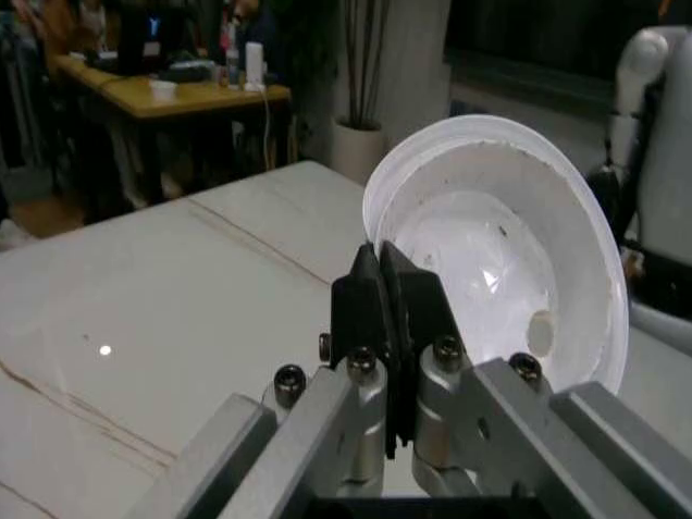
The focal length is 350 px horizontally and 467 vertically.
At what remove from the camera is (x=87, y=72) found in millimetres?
1606

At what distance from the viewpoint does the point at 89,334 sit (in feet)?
1.49

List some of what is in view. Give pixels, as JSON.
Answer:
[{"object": "disc", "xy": [507, 259]}]

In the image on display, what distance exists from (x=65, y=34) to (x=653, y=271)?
2494 mm

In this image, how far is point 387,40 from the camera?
253.6cm

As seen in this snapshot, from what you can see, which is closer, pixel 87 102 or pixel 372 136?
pixel 87 102

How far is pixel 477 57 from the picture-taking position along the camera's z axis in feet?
6.71

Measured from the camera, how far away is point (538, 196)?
17.1 centimetres

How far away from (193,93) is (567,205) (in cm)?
168.4

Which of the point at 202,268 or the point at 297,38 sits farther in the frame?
the point at 297,38

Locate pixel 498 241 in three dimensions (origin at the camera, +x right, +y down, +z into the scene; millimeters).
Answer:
(76, -7, 174)

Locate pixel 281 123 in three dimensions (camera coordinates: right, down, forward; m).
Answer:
(-0.341, -0.534, 1.848)

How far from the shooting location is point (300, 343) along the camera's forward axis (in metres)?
0.49

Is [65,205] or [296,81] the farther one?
[296,81]

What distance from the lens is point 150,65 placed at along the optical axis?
1731 millimetres

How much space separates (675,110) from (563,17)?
4.798ft

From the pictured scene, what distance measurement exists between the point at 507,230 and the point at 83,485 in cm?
40.0

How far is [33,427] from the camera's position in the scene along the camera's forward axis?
35.8cm
